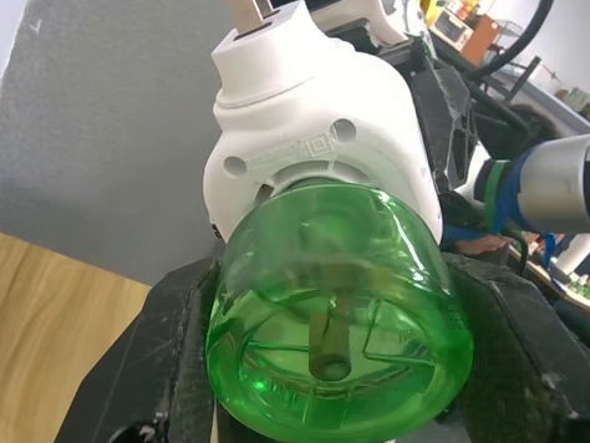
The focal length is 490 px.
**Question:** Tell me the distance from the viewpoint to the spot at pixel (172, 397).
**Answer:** 6.0 cm

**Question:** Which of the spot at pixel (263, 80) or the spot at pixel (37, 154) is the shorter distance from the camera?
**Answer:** the spot at pixel (263, 80)

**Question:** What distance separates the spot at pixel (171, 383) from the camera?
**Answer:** 6.1 cm

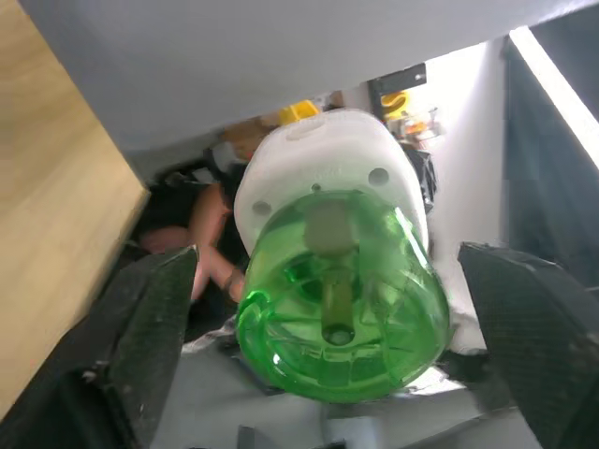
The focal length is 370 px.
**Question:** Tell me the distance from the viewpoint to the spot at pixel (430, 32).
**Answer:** 63.9 cm

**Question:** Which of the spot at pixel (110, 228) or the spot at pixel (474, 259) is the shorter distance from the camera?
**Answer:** the spot at pixel (474, 259)

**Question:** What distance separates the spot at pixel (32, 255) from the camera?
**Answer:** 29.7 cm

